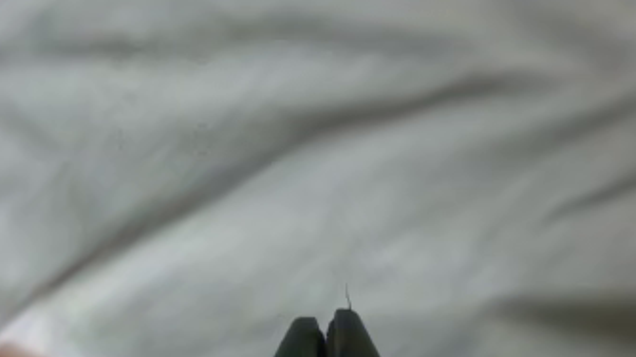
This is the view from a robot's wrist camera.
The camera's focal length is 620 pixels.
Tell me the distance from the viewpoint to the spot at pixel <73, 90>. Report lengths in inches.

Around 12.6 in

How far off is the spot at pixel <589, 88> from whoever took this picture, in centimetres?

Around 16.5 cm

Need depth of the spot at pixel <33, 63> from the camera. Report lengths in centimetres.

Around 34.0 cm

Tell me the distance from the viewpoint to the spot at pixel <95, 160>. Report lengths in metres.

Around 0.321 m

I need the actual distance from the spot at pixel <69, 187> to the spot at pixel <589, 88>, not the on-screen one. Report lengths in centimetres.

Around 27.7 cm

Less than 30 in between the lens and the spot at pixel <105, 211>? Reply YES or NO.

YES

